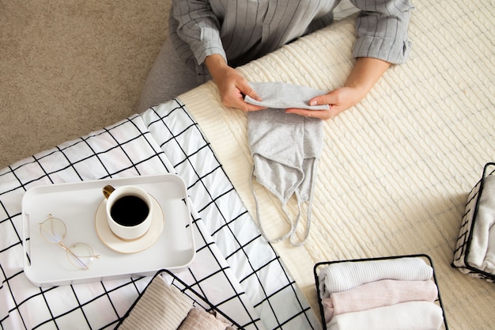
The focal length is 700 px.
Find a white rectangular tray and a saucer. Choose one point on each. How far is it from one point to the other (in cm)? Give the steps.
White rectangular tray: pixel (85, 231), depth ≈ 148.4 cm
Saucer: pixel (129, 244), depth ≈ 147.7 cm
Offset across the image ≈ 9.7 cm
Depth offset = 148.4 − 147.7 = 0.7 cm
Total distance = √(offset across the image² + depth offset²) = √(9.7² + 0.7²) = 9.7 cm
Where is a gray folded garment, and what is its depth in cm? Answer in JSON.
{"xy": [285, 149], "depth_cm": 163.2}
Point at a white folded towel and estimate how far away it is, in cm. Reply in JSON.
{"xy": [371, 273], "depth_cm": 147.7}
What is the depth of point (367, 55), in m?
1.73
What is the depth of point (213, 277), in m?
1.50
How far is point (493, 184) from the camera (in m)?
1.56
